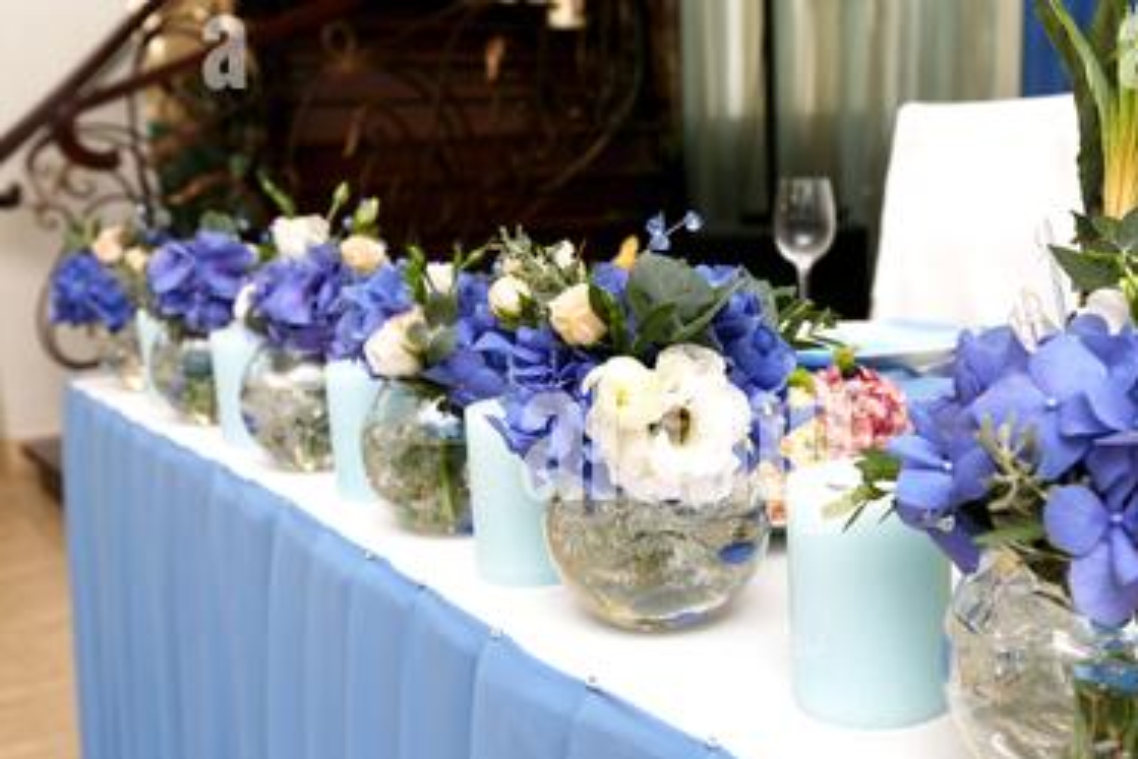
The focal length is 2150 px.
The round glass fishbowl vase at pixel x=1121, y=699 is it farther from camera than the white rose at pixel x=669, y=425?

No.

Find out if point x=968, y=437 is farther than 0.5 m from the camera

Yes.

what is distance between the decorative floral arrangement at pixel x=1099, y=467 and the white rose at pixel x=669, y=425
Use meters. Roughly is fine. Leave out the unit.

0.3

